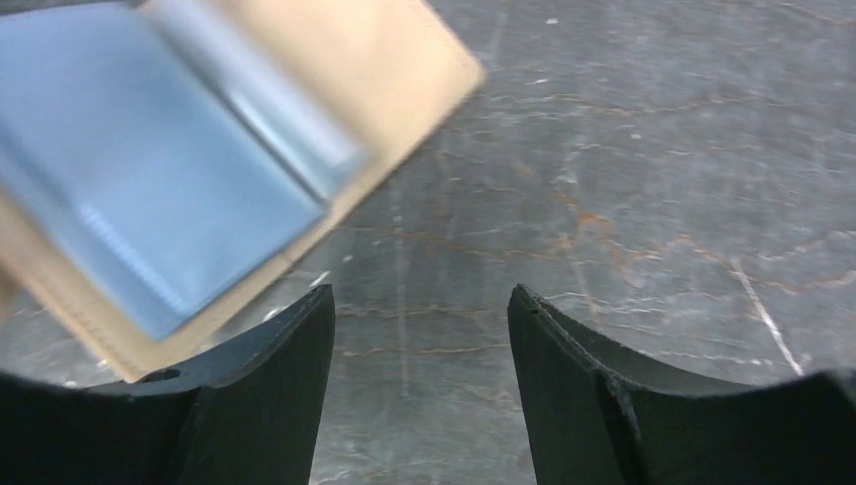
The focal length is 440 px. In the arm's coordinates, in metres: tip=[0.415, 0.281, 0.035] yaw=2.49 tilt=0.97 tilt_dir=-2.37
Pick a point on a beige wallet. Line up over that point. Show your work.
Beige wallet: pixel (376, 56)
Where the gripper would land: (408, 290)
Gap right in the picture ≈ -0.014 m
Gap up in the picture ≈ 0.092 m
Picture right, in the arm's axes = (cos(yaw), sin(yaw)) = (cos(2.49), sin(2.49)) = (-0.795, 0.606)
Picture up, in the arm's axes = (-sin(yaw), cos(yaw)) = (-0.606, -0.795)
Move = gap right · picture right + gap up · picture up = -0.014 · (-0.795, 0.606) + 0.092 · (-0.606, -0.795) = (-0.045, -0.082) m
Target = tip + move = (0.415, 0.281) + (-0.045, -0.082) = (0.370, 0.199) m
Distance to move = √((-0.045)² + (-0.082)²) = 0.094 m
Lined up to begin with (within 0.02 m)? 0.094 ≥ 0.02, so no
